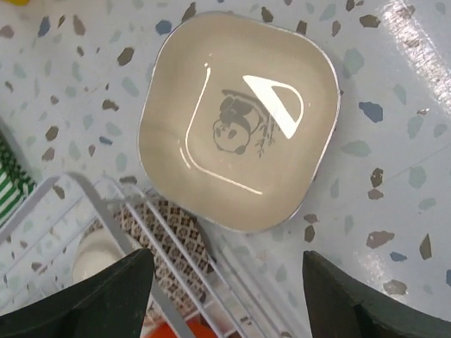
distance from camera to the cream plate at pixel [241, 113]?
It's 27.3 centimetres away.

Could you tell me the width of the cream plate at pixel [241, 113]?
I'd put it at 14.4 centimetres.

